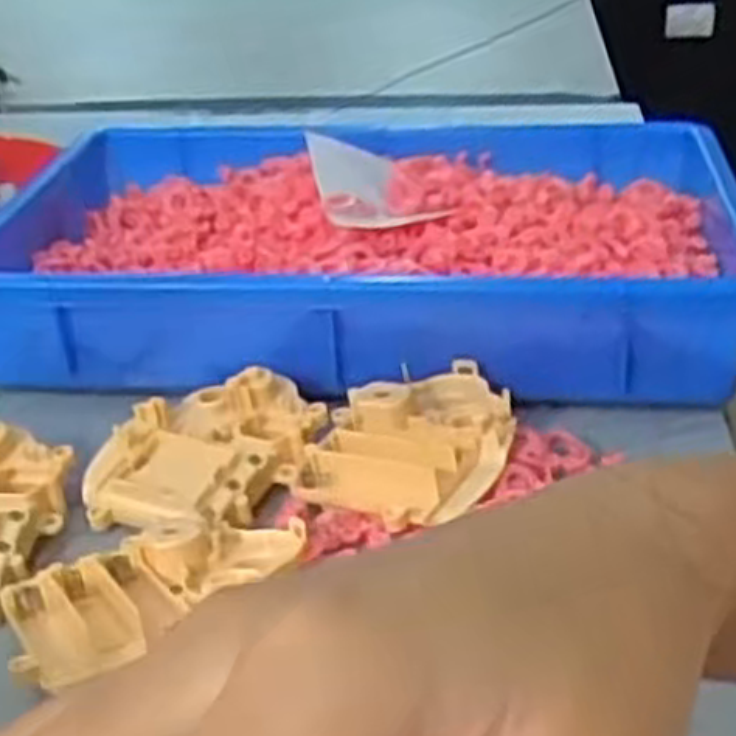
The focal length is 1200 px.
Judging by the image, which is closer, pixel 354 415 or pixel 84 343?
pixel 354 415

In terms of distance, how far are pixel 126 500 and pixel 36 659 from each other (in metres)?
0.103

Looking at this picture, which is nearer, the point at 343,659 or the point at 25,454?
the point at 343,659

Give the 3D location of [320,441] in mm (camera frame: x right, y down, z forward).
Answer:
(-19, 29, 475)

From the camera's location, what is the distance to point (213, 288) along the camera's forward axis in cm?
50.6

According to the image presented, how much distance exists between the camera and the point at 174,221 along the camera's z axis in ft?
2.175

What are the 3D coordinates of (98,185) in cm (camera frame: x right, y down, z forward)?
(-15.8, -10.7, 69.8)

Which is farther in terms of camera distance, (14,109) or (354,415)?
(14,109)

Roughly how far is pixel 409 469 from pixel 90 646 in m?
0.144

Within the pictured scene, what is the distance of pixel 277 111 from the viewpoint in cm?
107.1

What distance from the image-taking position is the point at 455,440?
466 millimetres

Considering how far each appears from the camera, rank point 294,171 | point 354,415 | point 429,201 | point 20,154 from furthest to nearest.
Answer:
point 20,154 → point 294,171 → point 429,201 → point 354,415

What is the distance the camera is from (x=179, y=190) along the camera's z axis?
0.693 m

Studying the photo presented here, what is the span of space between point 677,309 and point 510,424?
8.7 cm

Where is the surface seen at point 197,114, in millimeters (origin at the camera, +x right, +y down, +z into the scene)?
(-152, -227, 1069)

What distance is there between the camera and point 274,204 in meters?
0.644

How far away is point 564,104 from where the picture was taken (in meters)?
1.053

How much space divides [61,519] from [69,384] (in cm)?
12.5

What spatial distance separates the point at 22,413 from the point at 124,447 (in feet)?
0.347

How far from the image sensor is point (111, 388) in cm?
55.1

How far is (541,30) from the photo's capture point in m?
2.075

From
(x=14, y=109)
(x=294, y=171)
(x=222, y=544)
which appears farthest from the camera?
(x=14, y=109)

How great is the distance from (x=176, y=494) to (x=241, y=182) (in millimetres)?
295
